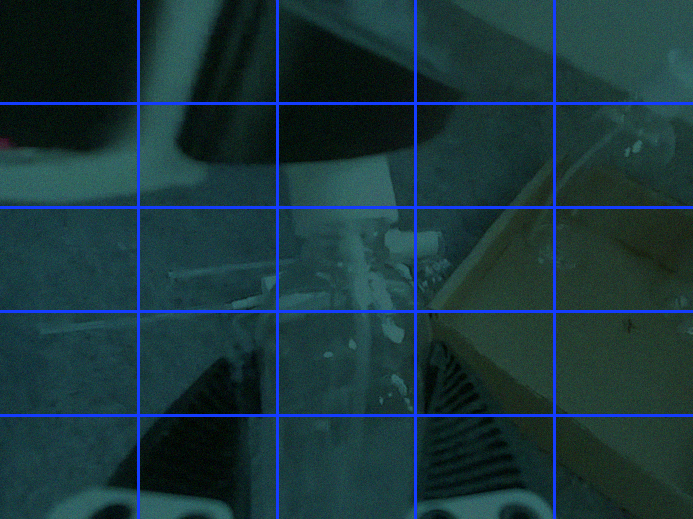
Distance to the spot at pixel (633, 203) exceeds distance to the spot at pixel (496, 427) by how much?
Approximately 18.8 cm.
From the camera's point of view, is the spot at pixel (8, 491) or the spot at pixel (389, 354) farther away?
That's the spot at pixel (8, 491).
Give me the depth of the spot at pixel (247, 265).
Its depth is about 27.1 cm.
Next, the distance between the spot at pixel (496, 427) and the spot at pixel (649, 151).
Approximately 18.3 cm.
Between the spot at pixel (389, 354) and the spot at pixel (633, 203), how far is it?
Around 23.2 cm, point to point.
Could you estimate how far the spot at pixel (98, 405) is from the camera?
21.7 cm from the camera.
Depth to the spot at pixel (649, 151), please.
Depth: 21.8 cm.
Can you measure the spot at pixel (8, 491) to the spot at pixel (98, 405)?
Close to 4.4 cm.
